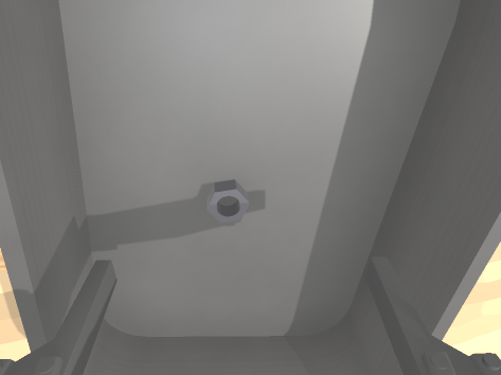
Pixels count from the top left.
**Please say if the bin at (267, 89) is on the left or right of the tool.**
right

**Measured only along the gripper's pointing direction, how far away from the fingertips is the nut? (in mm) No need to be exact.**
roughly 53 mm

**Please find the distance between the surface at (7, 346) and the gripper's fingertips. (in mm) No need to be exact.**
roughly 201 mm

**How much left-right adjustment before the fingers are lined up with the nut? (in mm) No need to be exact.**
left: 6 mm

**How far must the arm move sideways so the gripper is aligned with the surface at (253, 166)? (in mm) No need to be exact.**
right: 7 mm

